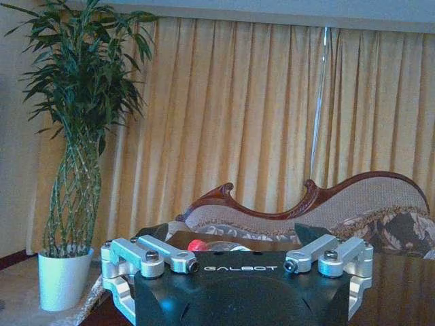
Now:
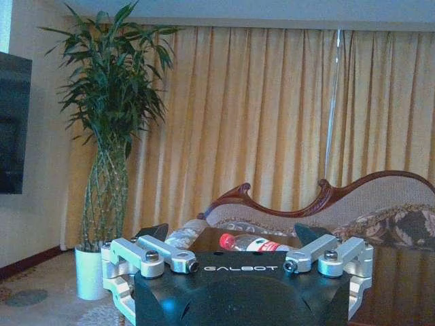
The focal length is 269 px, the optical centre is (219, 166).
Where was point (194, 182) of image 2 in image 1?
[174, 182]
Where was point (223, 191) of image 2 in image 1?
[205, 191]
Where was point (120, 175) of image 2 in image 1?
[92, 173]
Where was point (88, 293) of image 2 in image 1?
[52, 304]
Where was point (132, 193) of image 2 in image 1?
[107, 193]
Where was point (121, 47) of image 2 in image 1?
[95, 34]
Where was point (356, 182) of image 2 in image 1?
[343, 183]
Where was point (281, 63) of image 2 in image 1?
[267, 59]
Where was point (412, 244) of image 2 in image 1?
[400, 247]
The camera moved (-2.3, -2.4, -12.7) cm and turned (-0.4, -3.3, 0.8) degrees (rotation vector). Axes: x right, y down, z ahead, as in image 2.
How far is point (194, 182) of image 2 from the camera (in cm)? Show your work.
Same point in image 1: (174, 182)
Lens distortion: small
Corrected for the turn = (174, 182) rotated by (0.4, 3.3, -0.8) degrees = (190, 181)
Parallax in x = 190 - 194 = -4 px, too small to triangulate
Depth ≈ 257.1 cm
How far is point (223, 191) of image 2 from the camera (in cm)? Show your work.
Same point in image 1: (205, 191)
Lens distortion: small
Corrected for the turn = (205, 191) rotated by (0.4, 3.3, -0.8) degrees = (221, 189)
Parallax in x = 221 - 223 = -2 px, too small to triangulate
Depth ≈ 250.1 cm
